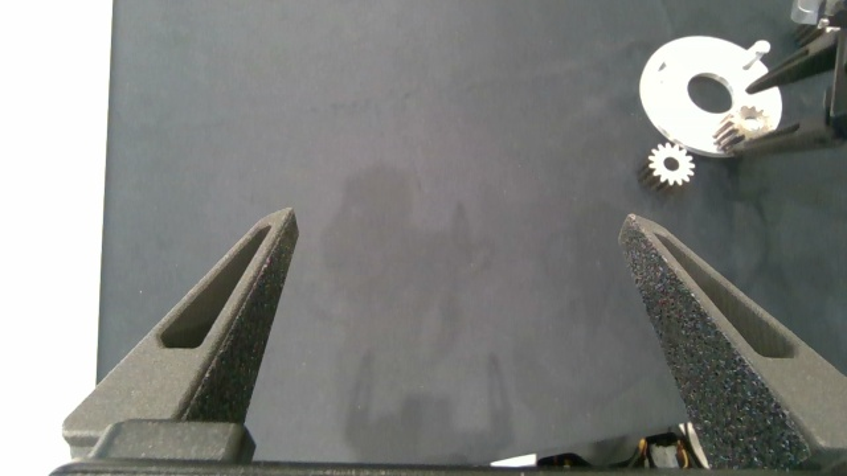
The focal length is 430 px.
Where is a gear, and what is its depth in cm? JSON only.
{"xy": [668, 167], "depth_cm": 40.0}
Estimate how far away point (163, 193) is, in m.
0.402
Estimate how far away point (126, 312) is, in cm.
36.9
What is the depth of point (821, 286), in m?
0.388
